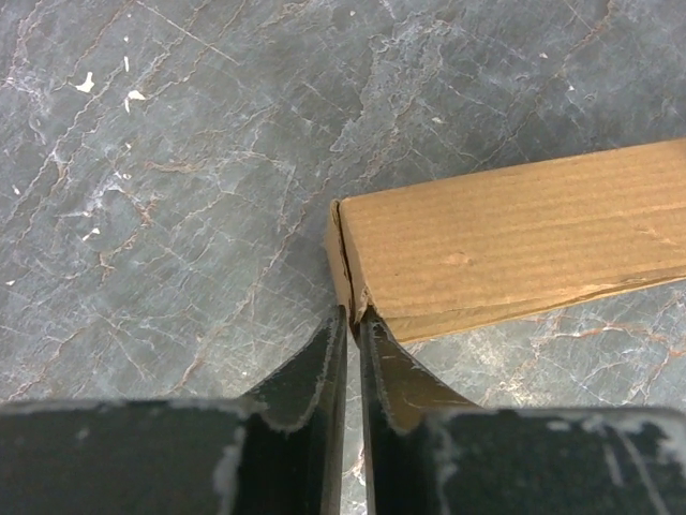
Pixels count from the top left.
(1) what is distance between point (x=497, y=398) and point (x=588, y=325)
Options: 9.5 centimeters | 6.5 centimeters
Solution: 6.5 centimeters
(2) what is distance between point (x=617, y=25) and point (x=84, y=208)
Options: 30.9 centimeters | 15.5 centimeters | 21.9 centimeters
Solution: 30.9 centimeters
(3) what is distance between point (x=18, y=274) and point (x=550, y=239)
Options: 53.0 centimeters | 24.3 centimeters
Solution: 24.3 centimeters
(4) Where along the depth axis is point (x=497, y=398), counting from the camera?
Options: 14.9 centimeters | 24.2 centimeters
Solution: 24.2 centimeters
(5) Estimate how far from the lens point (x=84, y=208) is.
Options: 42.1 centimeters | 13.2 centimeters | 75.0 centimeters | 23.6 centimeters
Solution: 23.6 centimeters
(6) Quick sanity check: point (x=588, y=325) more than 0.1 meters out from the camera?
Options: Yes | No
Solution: Yes
